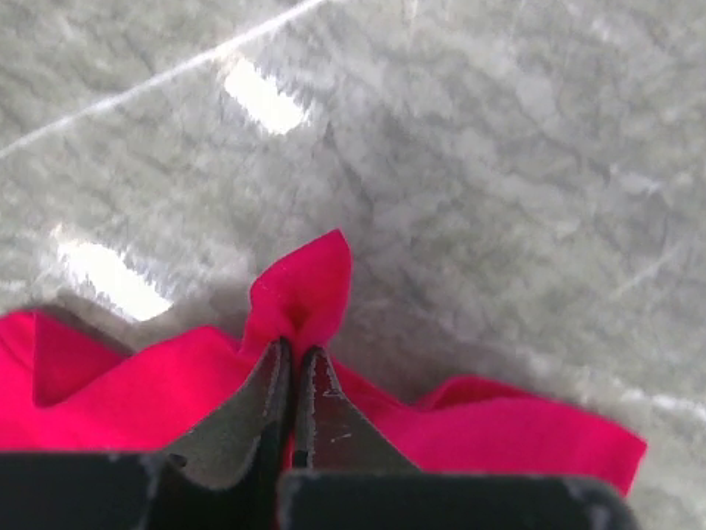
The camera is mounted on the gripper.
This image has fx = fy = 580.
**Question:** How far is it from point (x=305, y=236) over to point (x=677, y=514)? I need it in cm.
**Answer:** Just about 17.0 cm.

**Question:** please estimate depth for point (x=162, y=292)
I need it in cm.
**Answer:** Its depth is about 18.8 cm.

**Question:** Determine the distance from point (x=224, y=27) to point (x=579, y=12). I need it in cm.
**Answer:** 10.6 cm

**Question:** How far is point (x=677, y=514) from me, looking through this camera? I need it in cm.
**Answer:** Around 21.2 cm.

